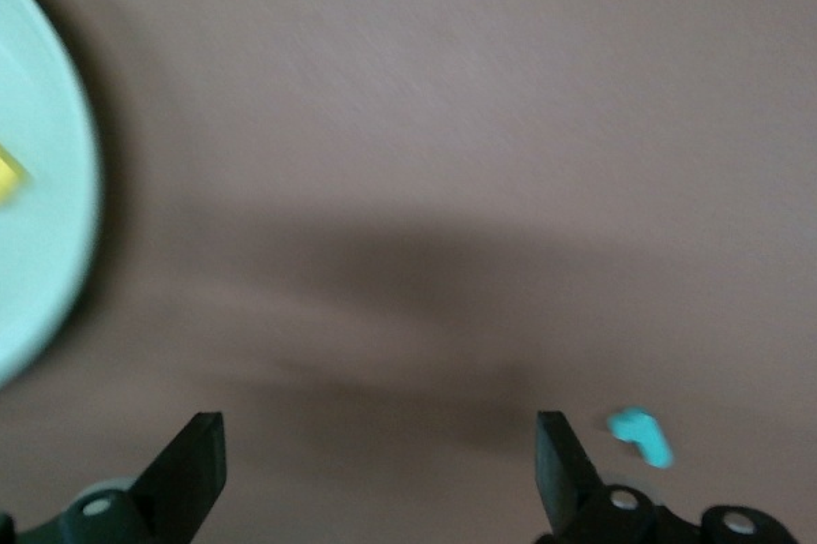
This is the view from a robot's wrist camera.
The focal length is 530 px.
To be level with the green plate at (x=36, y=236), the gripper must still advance 0.047 m.
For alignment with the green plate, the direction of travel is left.
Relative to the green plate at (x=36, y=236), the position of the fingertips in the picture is lower.
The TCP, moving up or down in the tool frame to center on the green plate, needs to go 0.053 m up.
